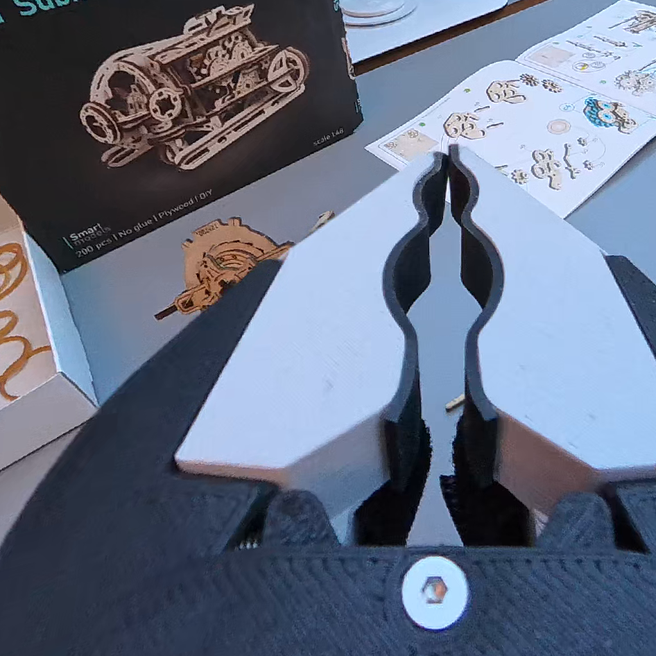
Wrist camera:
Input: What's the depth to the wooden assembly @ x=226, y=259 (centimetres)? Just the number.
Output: 23.7
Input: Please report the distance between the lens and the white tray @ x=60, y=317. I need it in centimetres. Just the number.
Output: 29.9
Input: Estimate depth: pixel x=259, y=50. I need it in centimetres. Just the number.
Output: 30.2
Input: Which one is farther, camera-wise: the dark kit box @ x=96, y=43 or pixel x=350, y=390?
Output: dark kit box @ x=96, y=43
